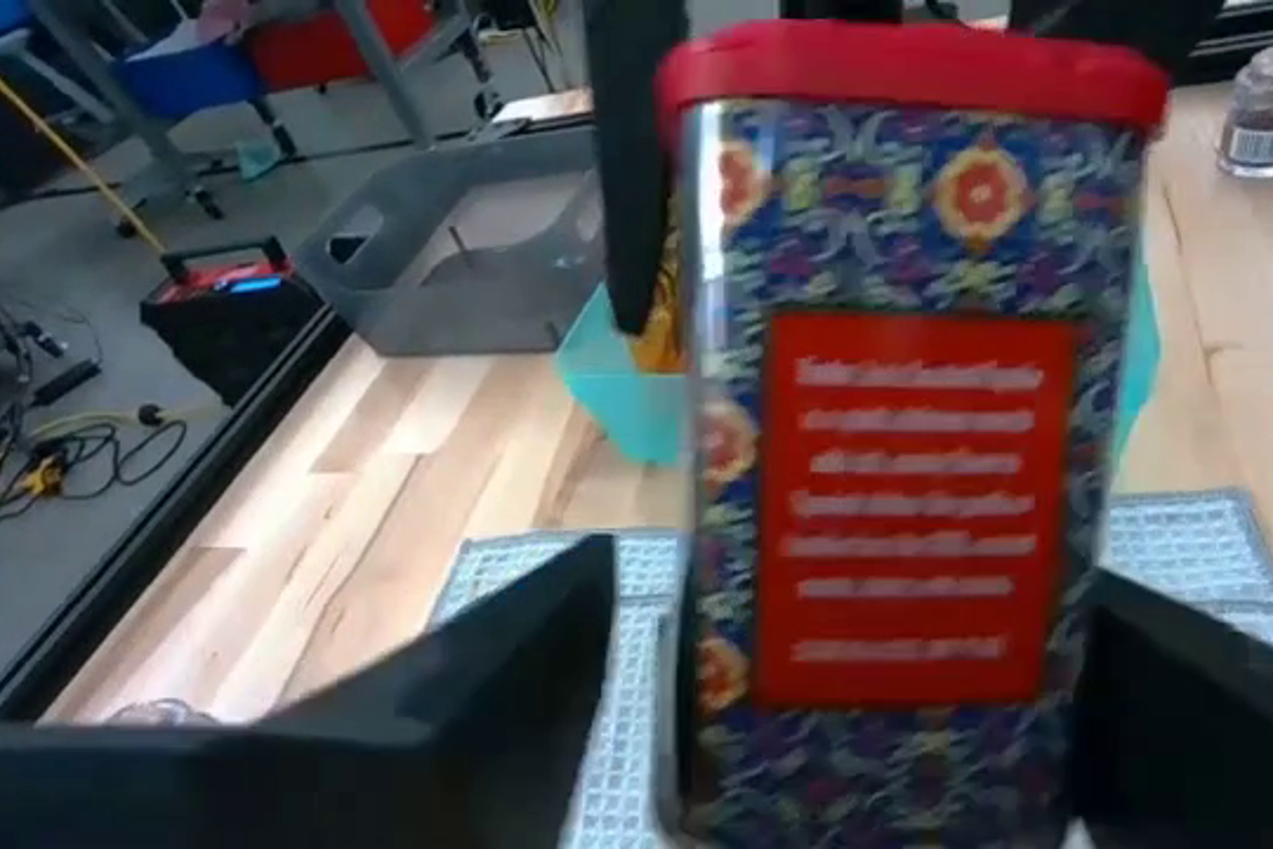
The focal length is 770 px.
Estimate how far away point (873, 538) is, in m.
0.073
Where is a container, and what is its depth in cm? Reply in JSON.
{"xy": [913, 185], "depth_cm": 6.6}
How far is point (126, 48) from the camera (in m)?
2.971
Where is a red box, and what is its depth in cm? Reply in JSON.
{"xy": [305, 55], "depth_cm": 274.6}
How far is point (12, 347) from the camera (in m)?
2.599
